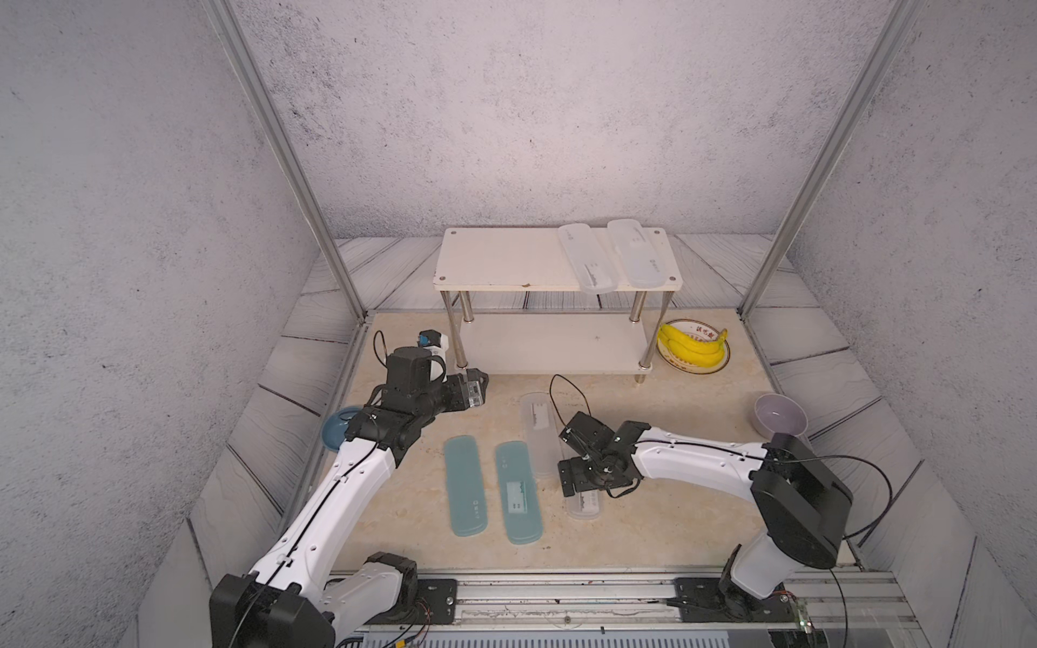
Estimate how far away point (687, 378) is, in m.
1.075
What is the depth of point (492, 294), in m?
1.231
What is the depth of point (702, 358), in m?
1.064
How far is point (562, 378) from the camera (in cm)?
80.3
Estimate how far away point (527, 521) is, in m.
0.844
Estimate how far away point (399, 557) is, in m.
0.691
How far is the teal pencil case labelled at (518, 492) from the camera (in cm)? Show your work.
Actual size ~ 22.8 cm
Edge pixels: (511, 439), (526, 545)
Size in the image = sqrt((526 - 511)**2 + (545 - 439)**2) = 107 px
Focal length ~ 410 px
Depth = focal length * actual size / size in the image = 410 * 22.8 / 107 = 87.4 cm
